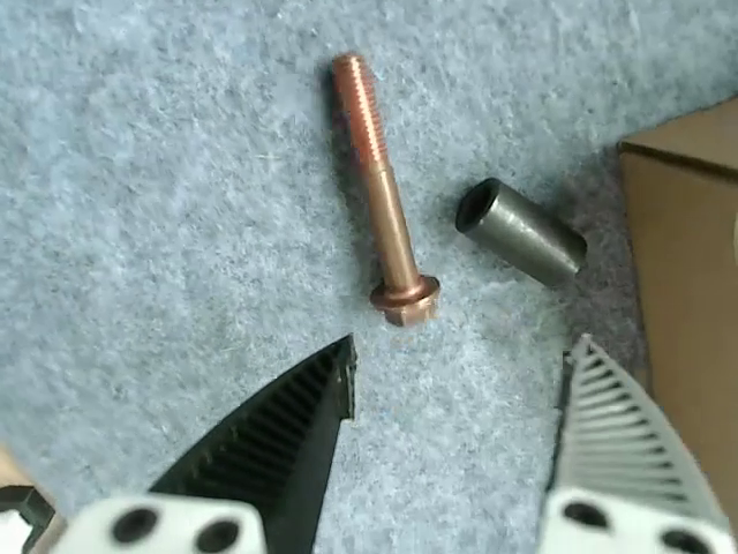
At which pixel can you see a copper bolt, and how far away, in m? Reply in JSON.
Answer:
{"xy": [386, 221], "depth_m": 0.143}

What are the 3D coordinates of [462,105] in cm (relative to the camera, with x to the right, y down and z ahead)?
(2.6, -4.7, 14.3)

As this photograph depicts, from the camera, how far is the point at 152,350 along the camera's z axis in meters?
0.154

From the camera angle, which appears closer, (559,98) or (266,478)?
(266,478)

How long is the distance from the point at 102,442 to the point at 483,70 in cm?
15.7

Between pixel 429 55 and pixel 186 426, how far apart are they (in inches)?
5.14

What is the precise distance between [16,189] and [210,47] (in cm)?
6.1

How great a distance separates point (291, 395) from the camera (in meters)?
0.110

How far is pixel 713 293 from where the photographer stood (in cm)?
13.4

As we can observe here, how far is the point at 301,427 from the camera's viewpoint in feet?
0.331

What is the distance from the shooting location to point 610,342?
17.7 cm

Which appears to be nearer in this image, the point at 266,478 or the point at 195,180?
the point at 266,478

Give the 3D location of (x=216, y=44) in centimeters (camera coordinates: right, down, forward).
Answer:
(-3.8, -5.7, 12.9)

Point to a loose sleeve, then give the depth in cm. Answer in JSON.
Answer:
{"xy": [521, 234], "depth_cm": 14.2}

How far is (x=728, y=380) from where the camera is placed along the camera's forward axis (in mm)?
143

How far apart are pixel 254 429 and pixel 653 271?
5.07 inches

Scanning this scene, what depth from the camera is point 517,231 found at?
0.141m

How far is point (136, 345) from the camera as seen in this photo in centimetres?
15.2

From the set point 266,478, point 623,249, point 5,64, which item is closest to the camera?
point 266,478
